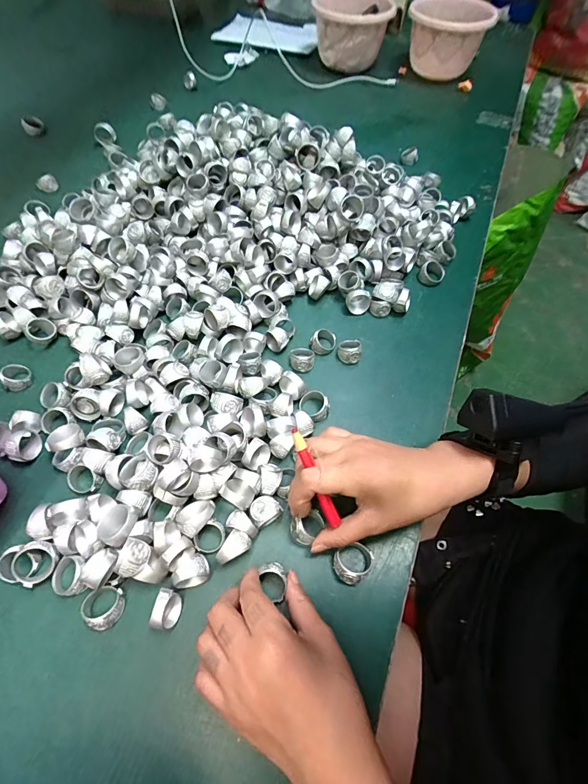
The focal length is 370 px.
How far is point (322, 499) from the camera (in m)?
0.258
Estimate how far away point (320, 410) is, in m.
0.333
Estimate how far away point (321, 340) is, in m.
0.372
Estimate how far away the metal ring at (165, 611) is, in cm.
25.8
